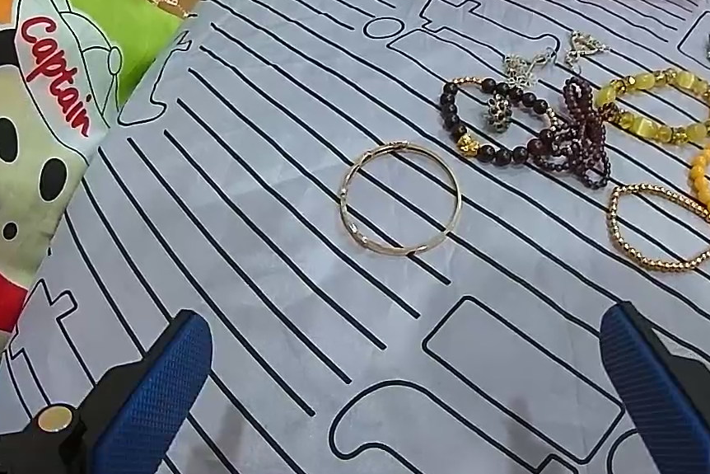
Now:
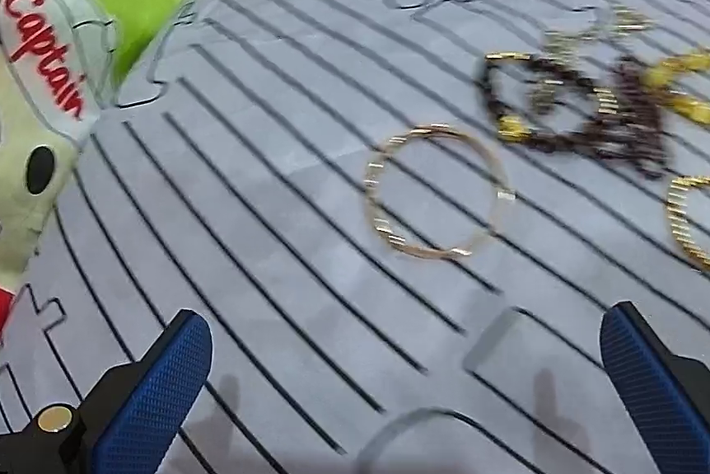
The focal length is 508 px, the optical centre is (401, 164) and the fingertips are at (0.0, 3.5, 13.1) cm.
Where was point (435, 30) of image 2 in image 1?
[405, 58]
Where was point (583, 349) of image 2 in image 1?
[527, 334]
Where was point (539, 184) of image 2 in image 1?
[491, 192]
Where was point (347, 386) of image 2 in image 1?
[323, 362]
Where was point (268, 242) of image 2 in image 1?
[255, 242]
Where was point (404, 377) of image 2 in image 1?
[370, 354]
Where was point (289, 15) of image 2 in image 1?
[276, 44]
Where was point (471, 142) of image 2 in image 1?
[432, 157]
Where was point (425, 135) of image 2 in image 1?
[392, 151]
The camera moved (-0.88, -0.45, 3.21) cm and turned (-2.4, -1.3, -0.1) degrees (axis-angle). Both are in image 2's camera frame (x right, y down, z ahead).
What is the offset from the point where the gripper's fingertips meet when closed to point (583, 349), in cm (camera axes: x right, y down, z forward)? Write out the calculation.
Match in image 1: (527, 334)
Lens distortion: too large to triangulate
Depth ≈ 15.2 cm
Right of the camera ≈ 6.0 cm
Down from the camera ≈ 6.1 cm
Offset = (right, down, depth) − fingertips = (6.0, 6.1, 15.2) − (0.0, 3.5, 13.1) = (6.0, 2.6, 2.1) cm
Would the fingertips close on that exact spot? no
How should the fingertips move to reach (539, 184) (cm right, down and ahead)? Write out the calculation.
Match in image 1: (491, 192)
Lens distortion: too large to triangulate
Depth ≈ 19.7 cm
Right of the camera ≈ 5.5 cm
Down from the camera ≈ 0.8 cm
Offset = (right, down, depth) − fingertips = (5.5, 0.8, 19.7) − (0.0, 3.5, 13.1) = (5.5, -2.7, 6.6) cm
Would the fingertips close on that exact spot? no
